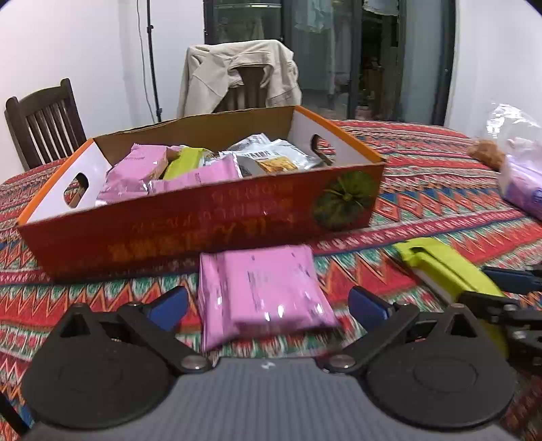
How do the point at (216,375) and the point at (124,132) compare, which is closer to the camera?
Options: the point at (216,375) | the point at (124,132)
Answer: the point at (216,375)
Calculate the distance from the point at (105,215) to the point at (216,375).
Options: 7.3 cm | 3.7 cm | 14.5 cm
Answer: 14.5 cm
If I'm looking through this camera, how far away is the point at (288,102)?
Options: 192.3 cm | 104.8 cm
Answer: 104.8 cm
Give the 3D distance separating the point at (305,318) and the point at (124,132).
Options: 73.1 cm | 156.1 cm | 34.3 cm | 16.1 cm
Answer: 34.3 cm
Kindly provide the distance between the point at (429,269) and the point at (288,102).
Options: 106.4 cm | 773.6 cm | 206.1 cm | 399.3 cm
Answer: 106.4 cm
